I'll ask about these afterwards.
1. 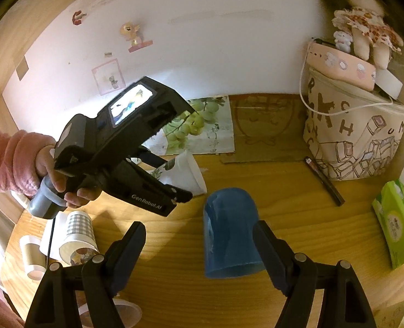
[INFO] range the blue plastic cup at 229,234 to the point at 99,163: 13.6 cm
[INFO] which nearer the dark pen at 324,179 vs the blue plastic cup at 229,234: The blue plastic cup
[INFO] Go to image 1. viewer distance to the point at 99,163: 11.0 cm
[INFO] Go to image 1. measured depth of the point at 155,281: 17.7 cm
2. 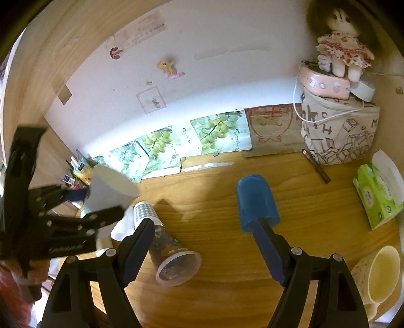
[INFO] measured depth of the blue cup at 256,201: 25.5 cm
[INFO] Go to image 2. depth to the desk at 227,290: 22.2 cm
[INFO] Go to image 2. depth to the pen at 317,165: 29.8 cm
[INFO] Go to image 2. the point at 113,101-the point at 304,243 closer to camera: The point at 304,243
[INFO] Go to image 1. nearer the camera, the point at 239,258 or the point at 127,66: The point at 239,258
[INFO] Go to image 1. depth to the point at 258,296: 14.3 cm
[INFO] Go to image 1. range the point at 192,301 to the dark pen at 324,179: 27.0 cm
